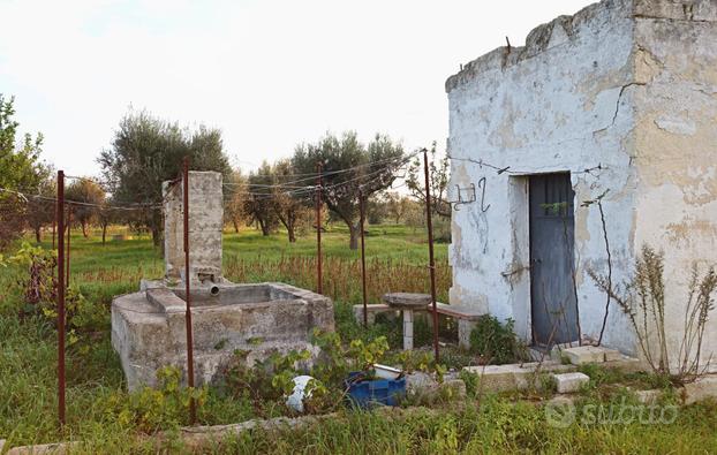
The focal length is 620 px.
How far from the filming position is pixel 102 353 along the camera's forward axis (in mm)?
6445

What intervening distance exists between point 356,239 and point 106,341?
1767cm

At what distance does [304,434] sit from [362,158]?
65.3ft

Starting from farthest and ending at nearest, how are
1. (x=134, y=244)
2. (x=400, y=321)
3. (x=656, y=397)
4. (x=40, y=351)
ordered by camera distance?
(x=134, y=244)
(x=400, y=321)
(x=40, y=351)
(x=656, y=397)

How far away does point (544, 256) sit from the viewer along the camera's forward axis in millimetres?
6898

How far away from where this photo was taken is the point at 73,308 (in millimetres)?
7777

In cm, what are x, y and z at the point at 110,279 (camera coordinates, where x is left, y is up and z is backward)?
(459, -96, -1141)

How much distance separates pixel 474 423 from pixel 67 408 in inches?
111

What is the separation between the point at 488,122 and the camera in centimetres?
735

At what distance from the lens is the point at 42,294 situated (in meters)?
7.87

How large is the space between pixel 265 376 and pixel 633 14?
14.3 ft

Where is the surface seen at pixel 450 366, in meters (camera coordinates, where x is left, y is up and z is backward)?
(-0.94, -1.43, -6.35)

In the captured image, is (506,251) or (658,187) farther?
(506,251)

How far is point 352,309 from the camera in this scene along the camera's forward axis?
8.62m

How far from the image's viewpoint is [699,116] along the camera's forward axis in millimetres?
5559

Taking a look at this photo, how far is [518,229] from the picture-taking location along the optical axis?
6.95m

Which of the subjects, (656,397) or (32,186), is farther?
(32,186)

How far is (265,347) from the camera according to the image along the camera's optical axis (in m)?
5.76

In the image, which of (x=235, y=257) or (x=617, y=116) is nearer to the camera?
(x=617, y=116)

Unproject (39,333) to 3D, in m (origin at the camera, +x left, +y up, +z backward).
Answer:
(3.60, -1.20, -6.97)

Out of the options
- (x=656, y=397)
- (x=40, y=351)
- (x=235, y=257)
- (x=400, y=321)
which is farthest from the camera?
(x=235, y=257)

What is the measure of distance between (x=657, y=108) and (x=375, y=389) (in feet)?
11.4

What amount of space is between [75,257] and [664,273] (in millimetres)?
18510
